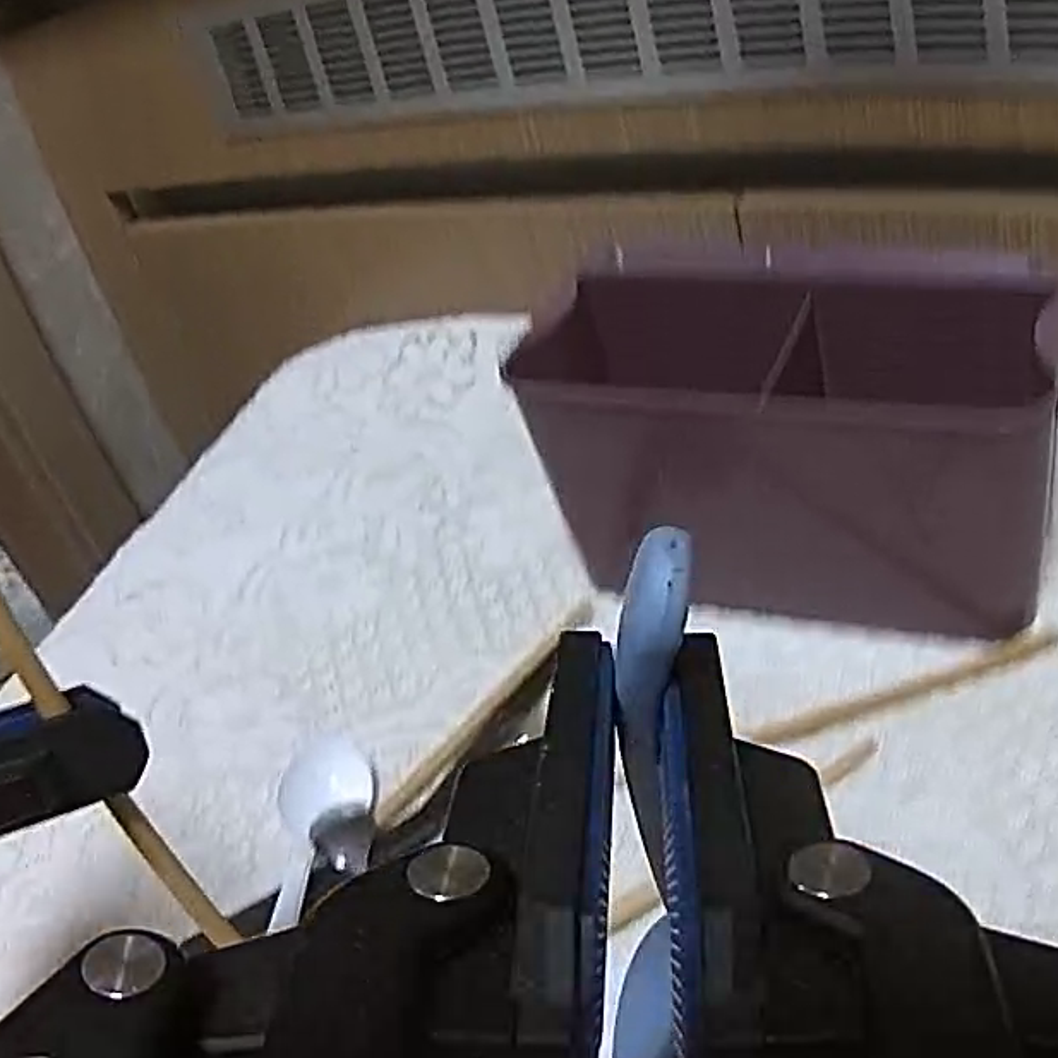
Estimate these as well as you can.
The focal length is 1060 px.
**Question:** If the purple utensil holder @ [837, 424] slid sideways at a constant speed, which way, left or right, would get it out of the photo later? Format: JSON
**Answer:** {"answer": "left"}

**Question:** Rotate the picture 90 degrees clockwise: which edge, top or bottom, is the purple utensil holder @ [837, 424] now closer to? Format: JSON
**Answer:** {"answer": "bottom"}

